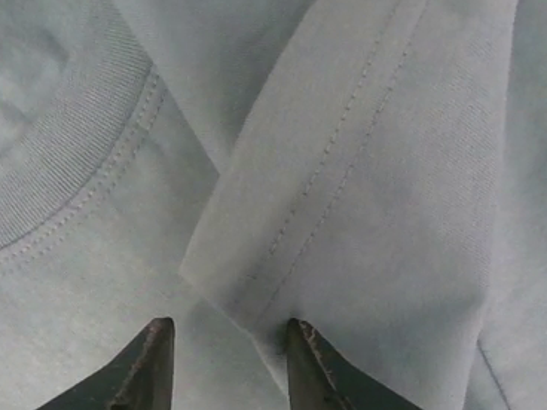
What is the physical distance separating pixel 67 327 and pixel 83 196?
0.124ft

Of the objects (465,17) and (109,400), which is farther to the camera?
(465,17)

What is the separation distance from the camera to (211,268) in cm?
15.5

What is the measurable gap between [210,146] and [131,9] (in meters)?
0.042

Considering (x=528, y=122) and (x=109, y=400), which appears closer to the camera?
(x=109, y=400)

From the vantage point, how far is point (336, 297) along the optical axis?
0.155 metres

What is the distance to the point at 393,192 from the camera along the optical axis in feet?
0.510

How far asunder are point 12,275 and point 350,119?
0.338ft

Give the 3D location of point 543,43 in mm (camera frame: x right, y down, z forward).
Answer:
(71, -42, 162)

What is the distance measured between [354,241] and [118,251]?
0.065 metres

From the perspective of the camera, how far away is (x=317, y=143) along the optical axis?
0.154 metres

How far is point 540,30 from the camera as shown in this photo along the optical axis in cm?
16.1

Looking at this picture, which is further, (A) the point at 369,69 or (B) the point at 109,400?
(A) the point at 369,69

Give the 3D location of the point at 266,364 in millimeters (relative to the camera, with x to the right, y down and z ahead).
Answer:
(-2, 44, 157)

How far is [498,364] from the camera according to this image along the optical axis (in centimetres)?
16.5

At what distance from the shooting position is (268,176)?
0.510 ft

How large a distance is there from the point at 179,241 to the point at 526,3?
0.111m

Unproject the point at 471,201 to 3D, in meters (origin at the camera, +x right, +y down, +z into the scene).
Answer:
(0.052, -0.001, 0.158)

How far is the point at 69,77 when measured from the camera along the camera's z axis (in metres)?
0.159

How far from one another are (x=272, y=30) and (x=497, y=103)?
62mm

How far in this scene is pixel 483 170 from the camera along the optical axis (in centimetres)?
15.8
